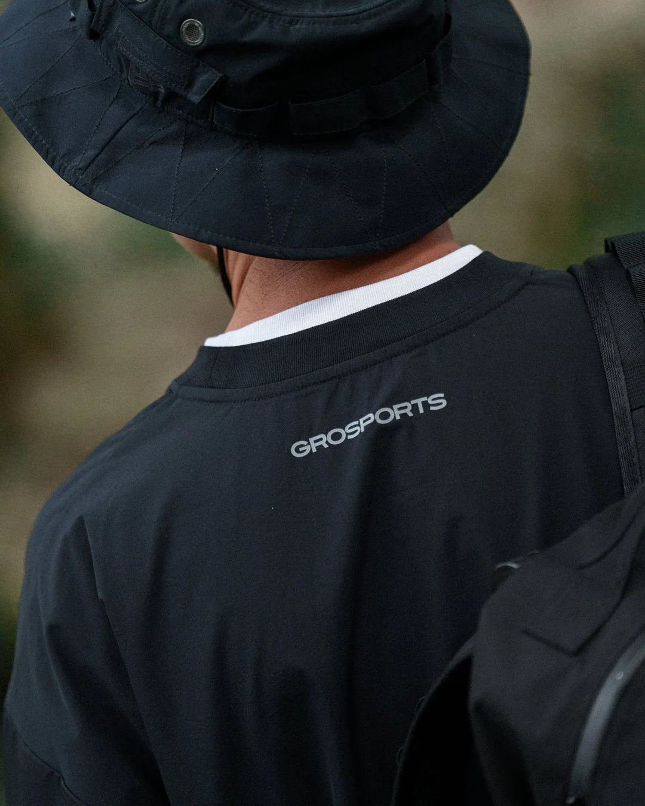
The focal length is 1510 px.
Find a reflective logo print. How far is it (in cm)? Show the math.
Location: (366, 421)
Endpoints: (291, 452), (444, 396)
Apparent size = sqrt((444 - 291)^2 + (452 - 396)^2) = 163 px
Actual size: about 8.7 cm
Depth = focal length * actual size / apparent size = 1510 * 8.7 / 163 = 80.6 cm
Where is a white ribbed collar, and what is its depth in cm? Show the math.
Location: (344, 302)
Endpoints: (206, 345), (479, 254)
Apparent size = sqrt((479 - 206)^2 + (345 - 254)^2) = 288 px
Actual size: about 16.2 cm
Depth = focal length * actual size / apparent size = 1510 * 16.2 / 288 = 84.9 cm
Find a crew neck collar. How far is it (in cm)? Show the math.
Location: (353, 335)
Endpoints: (169, 390), (534, 271)
Apparent size = sqrt((534 - 169)^2 + (390 - 271)^2) = 384 px
Actual size: about 21.1 cm
Depth = focal length * actual size / apparent size = 1510 * 21.1 / 384 = 83.0 cm
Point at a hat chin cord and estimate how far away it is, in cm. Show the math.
Location: (224, 273)
Endpoints: (218, 246), (232, 304)
Apparent size = sqrt((232 - 218)^2 + (304 - 246)^2) = 60 px
Actual size: about 3.7 cm
Depth = focal length * actual size / apparent size = 1510 * 3.7 / 60 = 93.1 cm
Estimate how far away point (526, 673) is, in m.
0.622
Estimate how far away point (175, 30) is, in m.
0.808
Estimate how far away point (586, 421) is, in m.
0.813
